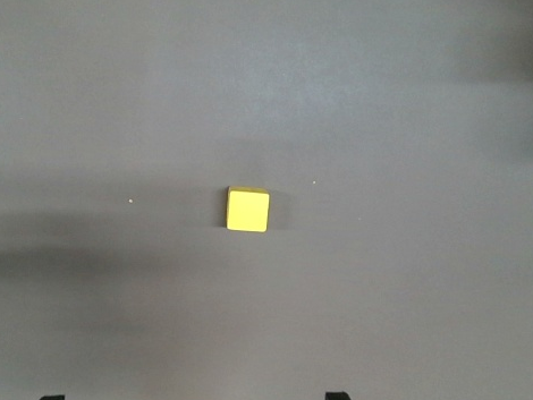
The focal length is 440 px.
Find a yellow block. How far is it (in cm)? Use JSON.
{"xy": [248, 210], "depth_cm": 55.2}
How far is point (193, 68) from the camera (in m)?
0.548
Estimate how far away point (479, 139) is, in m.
0.575
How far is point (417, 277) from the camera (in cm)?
62.6
